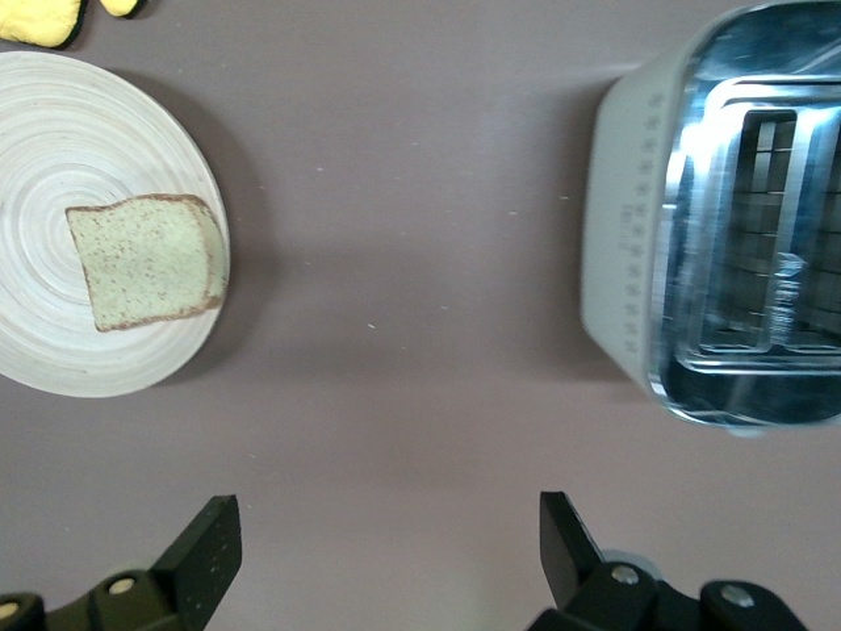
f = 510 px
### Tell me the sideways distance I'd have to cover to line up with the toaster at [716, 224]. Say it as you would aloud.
Right: eighteen centimetres

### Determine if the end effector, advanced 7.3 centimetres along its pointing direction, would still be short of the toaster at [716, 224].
Yes

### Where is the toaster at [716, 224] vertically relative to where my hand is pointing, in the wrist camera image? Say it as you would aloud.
Up: ten centimetres

